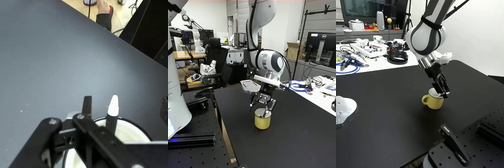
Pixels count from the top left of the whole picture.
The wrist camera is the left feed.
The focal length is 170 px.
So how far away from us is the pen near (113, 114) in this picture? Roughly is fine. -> The pen near (113, 114) sits 16 centimetres from the camera.
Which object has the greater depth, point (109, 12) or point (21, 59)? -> Out of point (109, 12) and point (21, 59), the one further from the camera is point (109, 12).
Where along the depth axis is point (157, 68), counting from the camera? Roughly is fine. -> Point (157, 68) appears at a camera distance of 30 centimetres.
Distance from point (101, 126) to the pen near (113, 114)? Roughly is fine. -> The distance separating the pen near (113, 114) and point (101, 126) is roughly 6 centimetres.
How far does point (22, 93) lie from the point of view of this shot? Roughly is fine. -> The distance between the camera and point (22, 93) comes out to 28 centimetres.
